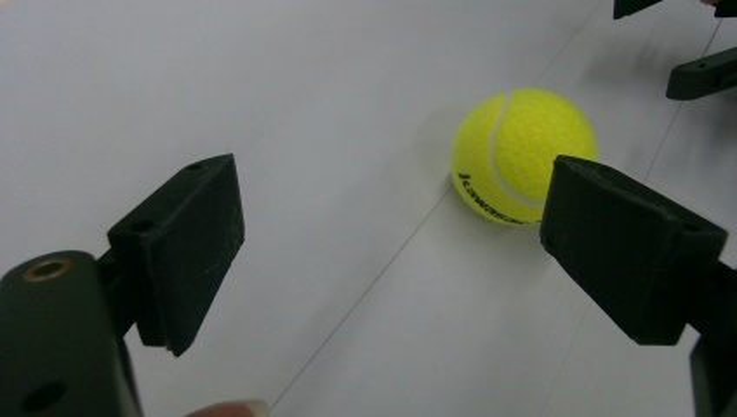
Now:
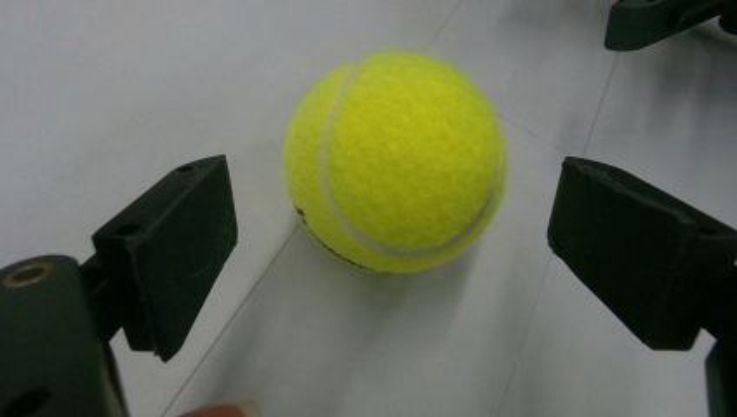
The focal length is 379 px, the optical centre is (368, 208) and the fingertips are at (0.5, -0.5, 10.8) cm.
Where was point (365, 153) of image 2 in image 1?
[520, 140]
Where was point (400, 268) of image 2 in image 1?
[526, 215]
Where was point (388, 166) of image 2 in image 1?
[533, 148]
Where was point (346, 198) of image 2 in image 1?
[505, 165]
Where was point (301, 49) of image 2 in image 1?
[441, 85]
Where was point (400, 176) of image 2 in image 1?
[540, 154]
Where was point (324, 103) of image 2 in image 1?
[491, 113]
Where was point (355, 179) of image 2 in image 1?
[512, 154]
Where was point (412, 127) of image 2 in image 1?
[548, 128]
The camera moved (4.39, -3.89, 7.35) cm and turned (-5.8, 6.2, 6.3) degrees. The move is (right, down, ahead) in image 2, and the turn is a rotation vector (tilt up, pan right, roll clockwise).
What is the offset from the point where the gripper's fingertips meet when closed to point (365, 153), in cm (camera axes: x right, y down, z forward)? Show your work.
In image 1: (520, 140)
Lens distortion: small
Corrected for the turn = (520, 140) rotated by (5.8, -6.2, -6.3) degrees = (467, 89)
Parallax in x = 467 - 365 = 102 px
Pixels from centre = 467 - 368 = 99 px
Depth = (focal length * move right - pixels from centre * move ahead) / parallax = (379 * 4.39 - 99 * 7.35) / 102 = (1663.81 - 727.65) / 102 = 936.16 / 102 = 9.2 cm
Right of the camera = (x - centre x) * depth / focal length = (365 - 368) * 9.2 / 379 = -0.1 cm
Down from the camera = (y - centre y) * depth / focal length = (153 - 208) * 9.2 / 379 = -1.3 cm
From the fingertips = (right, down, depth) - fingertips = (-0.1, -1.3, 9.2) - (0.5, -0.5, 10.8) = (-0.6, -0.8, -1.6) cm
Between the fingers? maybe
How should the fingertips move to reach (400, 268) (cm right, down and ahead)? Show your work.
In image 1: (526, 215)
Lens distortion: small
Corrected for the turn = (526, 215) rotated by (5.8, -6.2, -6.3) degrees = (478, 162)
Parallax in y = 162 - 268 = -106 px
Pixels from centre = 162 - 208 = -46 px
Depth = (focal length * move down - pixels from centre * move ahead) / parallax = (379 * (-3.89) - (-46) * 7.35) / (-106) = (-1474.31 - (-338.1)) / (-106) = -1136.21 / (-106) = 10.7 cm
Right of the camera = (x - centre x) * depth / focal length = (400 - 368) * 10.7 / 379 = 0.9 cm
Down from the camera = (y - centre y) * depth / focal length = (268 - 208) * 10.7 / 379 = 1.7 cm
From the fingertips = (right, down, depth) - fingertips = (0.9, 1.7, 10.7) - (0.5, -0.5, 10.8) = (0.4, 2.2, -0.1) cm
Between the fingers? no
